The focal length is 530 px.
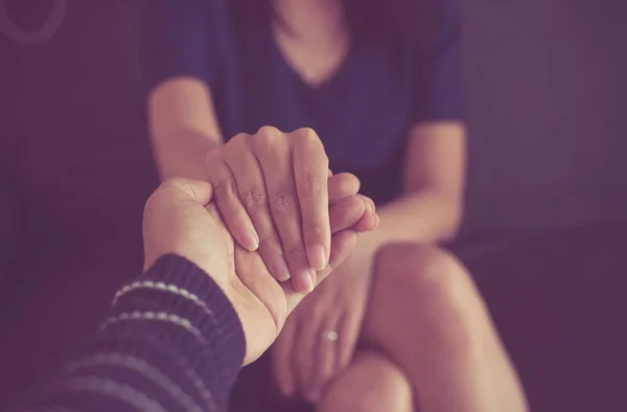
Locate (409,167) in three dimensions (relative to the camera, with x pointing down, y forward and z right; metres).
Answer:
(-0.05, 0.75, 0.14)

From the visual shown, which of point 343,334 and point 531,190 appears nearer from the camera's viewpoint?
point 343,334

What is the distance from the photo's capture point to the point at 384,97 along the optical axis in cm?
74

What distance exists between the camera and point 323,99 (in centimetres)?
71

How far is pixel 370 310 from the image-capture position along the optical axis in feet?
1.79

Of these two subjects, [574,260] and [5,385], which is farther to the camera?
[574,260]

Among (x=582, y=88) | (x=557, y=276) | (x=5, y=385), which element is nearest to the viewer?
(x=5, y=385)

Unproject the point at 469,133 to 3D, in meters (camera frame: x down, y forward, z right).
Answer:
(-0.13, 0.97, 0.29)

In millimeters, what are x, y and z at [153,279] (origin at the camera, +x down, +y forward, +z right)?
(46, 329, -100)

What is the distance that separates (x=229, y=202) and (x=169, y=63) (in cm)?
31

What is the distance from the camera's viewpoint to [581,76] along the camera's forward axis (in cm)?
98

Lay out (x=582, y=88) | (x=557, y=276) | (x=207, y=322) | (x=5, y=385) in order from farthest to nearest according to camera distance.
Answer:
(x=582, y=88) → (x=557, y=276) → (x=5, y=385) → (x=207, y=322)

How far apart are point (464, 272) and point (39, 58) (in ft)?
2.50

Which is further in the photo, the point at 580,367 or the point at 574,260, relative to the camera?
the point at 574,260

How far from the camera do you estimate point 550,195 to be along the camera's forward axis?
1.02 m

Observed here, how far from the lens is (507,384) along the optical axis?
0.51 m

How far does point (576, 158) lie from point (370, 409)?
770 mm

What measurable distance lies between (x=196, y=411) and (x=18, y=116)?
0.78 m

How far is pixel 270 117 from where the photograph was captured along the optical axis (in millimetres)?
696

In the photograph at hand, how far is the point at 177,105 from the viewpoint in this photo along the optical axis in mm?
620

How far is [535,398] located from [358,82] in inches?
18.4

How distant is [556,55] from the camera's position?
967 mm

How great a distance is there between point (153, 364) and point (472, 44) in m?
0.84
